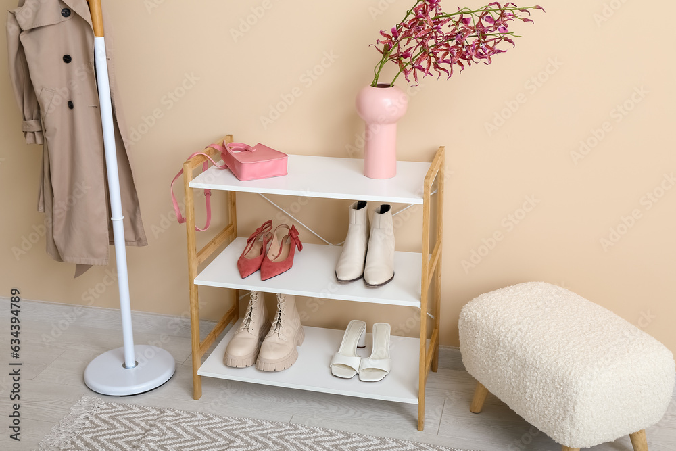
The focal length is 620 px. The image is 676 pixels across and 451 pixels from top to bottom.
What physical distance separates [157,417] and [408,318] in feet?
3.07

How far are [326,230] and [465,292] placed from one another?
547mm

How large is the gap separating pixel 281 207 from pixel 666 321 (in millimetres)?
1377

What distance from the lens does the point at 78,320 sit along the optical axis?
2.58 meters

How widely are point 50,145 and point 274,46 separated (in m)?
0.81

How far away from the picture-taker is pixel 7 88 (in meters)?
2.30

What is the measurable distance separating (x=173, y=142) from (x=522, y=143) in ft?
4.00

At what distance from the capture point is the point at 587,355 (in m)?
1.65

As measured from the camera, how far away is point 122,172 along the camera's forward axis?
2146 mm

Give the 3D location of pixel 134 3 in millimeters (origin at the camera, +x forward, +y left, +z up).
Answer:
(2104, 692, 757)

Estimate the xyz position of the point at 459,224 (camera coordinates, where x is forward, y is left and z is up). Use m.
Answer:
(2.12, -0.42, 0.00)

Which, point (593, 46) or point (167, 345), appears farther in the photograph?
point (167, 345)

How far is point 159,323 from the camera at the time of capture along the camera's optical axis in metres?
2.49

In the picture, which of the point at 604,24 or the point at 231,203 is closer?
the point at 604,24

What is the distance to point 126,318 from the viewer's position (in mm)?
2176

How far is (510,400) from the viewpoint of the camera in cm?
182

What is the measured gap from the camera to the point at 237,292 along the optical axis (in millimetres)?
2385

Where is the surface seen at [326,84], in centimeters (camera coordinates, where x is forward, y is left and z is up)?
(207, 4, 47)

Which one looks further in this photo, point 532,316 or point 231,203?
point 231,203

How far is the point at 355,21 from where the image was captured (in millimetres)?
1978

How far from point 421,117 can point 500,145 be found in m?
0.27
